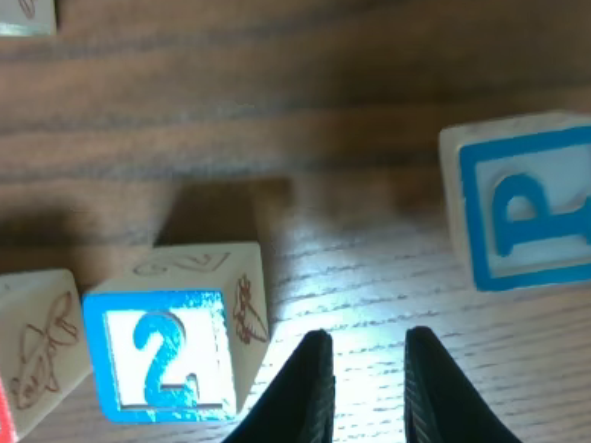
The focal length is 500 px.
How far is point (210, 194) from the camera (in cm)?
12.6
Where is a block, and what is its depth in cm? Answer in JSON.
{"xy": [175, 318], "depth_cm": 10.0}
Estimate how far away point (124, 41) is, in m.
0.120
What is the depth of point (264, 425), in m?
0.060
